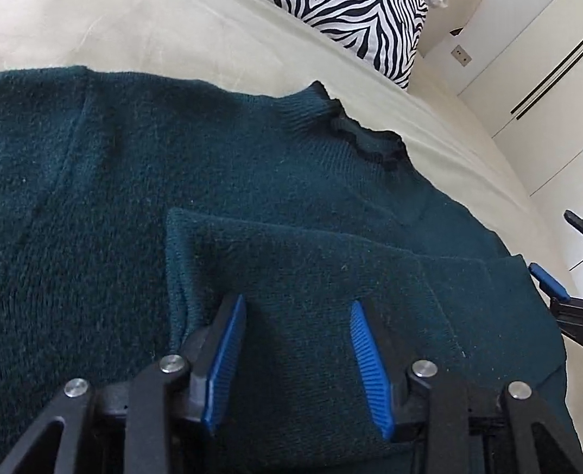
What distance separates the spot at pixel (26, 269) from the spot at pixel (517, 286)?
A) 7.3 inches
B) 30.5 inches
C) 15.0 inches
C)
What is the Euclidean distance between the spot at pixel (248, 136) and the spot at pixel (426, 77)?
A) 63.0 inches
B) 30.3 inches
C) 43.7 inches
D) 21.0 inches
C)
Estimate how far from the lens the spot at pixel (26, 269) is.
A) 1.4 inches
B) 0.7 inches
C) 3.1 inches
C)
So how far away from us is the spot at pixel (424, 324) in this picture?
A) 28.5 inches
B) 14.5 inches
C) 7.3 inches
C)
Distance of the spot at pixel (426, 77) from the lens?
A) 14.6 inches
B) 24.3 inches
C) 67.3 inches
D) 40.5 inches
D)
